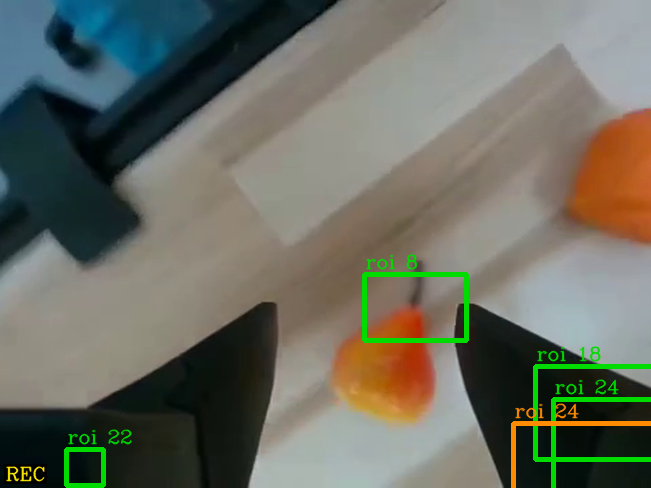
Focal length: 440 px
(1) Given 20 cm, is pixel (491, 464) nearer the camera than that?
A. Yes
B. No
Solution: A.
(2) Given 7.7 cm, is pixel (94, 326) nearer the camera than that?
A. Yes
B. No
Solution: B.
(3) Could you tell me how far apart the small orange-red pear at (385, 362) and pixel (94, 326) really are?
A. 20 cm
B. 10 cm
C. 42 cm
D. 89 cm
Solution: B.
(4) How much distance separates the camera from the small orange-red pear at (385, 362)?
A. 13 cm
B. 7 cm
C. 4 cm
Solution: A.
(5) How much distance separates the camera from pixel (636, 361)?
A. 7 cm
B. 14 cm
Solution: B.
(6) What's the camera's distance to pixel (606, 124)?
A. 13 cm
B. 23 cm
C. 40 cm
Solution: A.
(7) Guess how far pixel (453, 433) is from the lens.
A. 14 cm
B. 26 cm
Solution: A.
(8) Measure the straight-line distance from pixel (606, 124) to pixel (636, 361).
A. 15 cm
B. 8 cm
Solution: B.
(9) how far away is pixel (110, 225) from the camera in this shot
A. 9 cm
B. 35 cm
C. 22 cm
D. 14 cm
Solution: D.
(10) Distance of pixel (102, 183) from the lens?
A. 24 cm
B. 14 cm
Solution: B.
